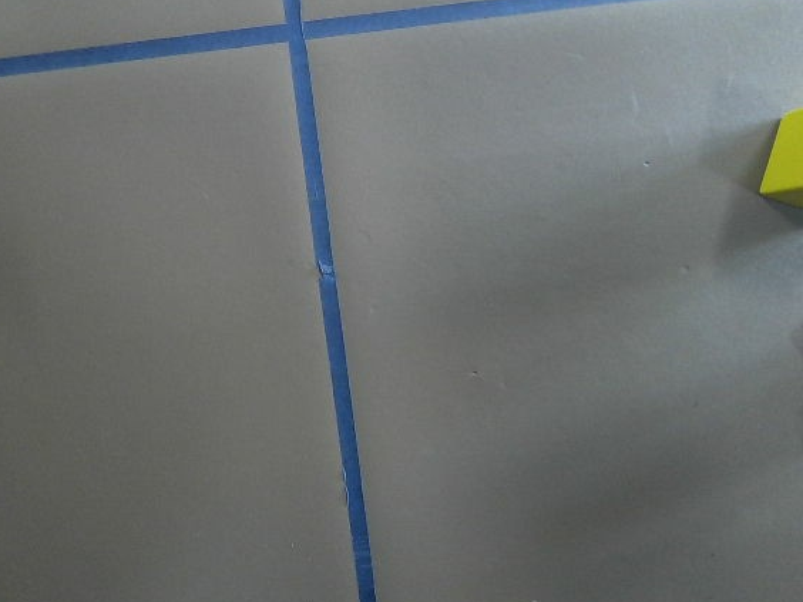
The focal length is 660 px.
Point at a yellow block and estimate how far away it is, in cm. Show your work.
Location: (782, 182)
Edge pixels: (781, 123), (781, 201)
Apparent size = 201 - 123 = 78 px
Real size ≈ 4.6 cm
Distance = focal length × real size / apparent size = 660 × 4.6 / 78 = 38.9 cm
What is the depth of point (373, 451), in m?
0.383
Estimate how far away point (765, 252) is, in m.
0.382
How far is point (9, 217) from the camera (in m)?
0.370
